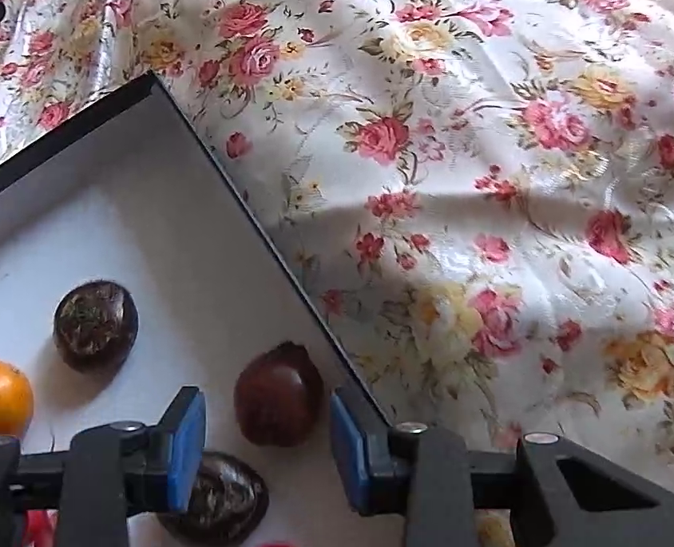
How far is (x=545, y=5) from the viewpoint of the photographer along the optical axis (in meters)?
0.262

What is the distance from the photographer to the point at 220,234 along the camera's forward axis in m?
0.265

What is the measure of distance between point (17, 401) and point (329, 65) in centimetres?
20.7

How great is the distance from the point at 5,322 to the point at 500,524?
241mm

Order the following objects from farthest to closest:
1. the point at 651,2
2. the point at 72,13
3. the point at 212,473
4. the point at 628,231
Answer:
the point at 72,13 > the point at 651,2 > the point at 628,231 > the point at 212,473

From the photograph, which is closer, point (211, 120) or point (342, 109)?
point (342, 109)

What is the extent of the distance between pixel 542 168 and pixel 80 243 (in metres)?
0.216

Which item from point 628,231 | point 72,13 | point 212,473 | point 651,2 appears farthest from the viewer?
point 72,13

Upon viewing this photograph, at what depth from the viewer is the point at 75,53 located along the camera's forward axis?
0.338 meters

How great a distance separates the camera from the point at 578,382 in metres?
0.205

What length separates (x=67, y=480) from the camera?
2.86 inches

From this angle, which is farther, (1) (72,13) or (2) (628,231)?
(1) (72,13)

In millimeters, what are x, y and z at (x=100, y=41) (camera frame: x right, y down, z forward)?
(-145, -145, 330)

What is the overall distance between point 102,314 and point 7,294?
0.072 metres

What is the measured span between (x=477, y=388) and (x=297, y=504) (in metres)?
0.083

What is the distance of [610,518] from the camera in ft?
0.215

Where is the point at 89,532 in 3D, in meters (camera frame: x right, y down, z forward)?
(-0.028, 0.031, 0.062)

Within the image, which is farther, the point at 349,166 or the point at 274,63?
the point at 274,63

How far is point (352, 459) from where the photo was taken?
101mm

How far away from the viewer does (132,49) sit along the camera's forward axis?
0.329 meters

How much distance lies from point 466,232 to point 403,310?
0.039m

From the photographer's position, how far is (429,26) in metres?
0.262

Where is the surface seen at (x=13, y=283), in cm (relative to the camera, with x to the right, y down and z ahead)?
(-16.3, 0.6, 27.1)
